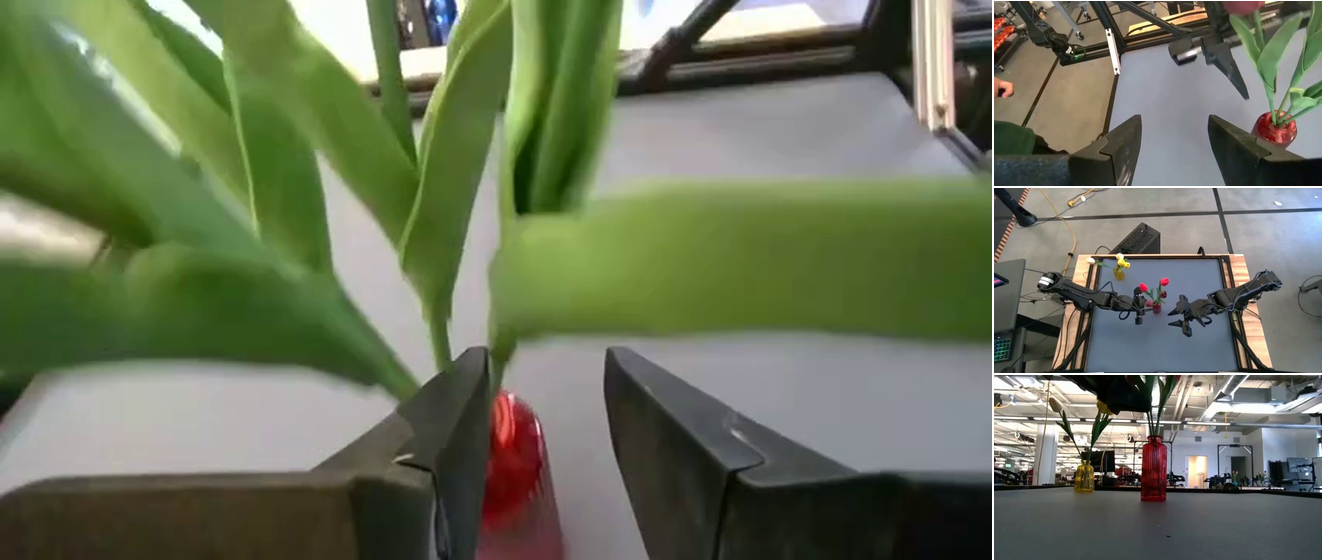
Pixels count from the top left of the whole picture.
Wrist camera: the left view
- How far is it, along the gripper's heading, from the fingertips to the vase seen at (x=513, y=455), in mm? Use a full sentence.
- Projected onto the approach axis, the distance from the fingertips to the vase seen at (x=513, y=455) comes to 42 mm.
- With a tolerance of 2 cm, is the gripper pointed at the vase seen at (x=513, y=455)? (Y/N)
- N.
